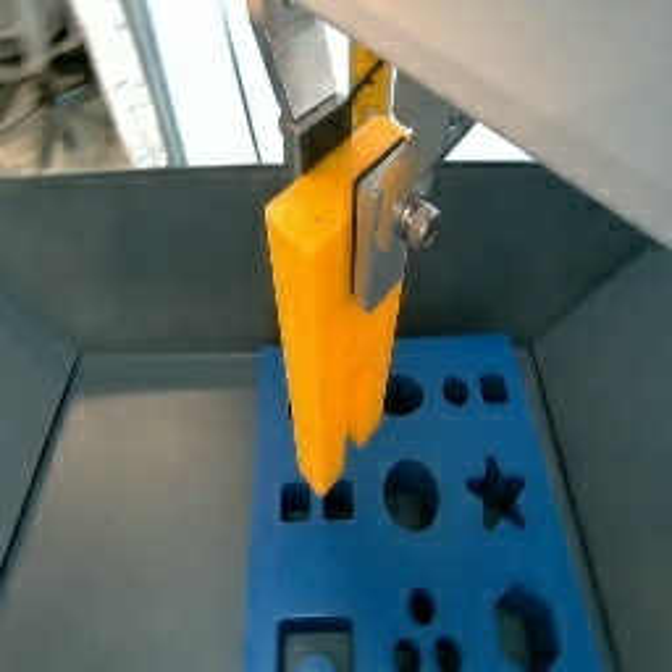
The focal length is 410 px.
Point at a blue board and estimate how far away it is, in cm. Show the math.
Location: (439, 544)
Edges: (253, 504), (552, 504)
Size in the image = 552 - 253 = 299 px
True size ~ 22.6 cm
Depth = focal length * true size / size in the image = 410 * 22.6 / 299 = 31.0 cm
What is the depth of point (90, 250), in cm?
37.3
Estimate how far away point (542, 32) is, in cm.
6.1
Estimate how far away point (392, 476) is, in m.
0.33
